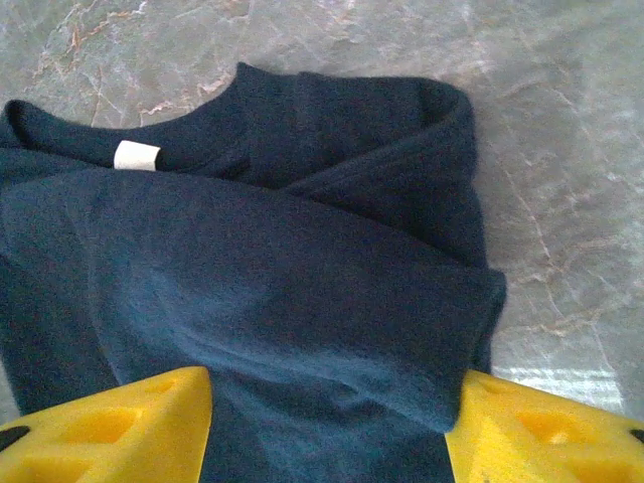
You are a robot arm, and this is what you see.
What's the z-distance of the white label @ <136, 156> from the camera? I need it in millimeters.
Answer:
169
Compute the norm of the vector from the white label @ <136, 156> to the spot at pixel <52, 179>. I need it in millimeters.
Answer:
35
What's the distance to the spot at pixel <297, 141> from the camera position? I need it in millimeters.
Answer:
132
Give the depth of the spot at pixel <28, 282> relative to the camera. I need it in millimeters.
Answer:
195
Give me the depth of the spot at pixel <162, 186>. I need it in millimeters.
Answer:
135
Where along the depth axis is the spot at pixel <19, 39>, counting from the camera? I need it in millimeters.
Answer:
186
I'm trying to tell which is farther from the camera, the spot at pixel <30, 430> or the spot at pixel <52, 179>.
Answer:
spot at pixel <52, 179>
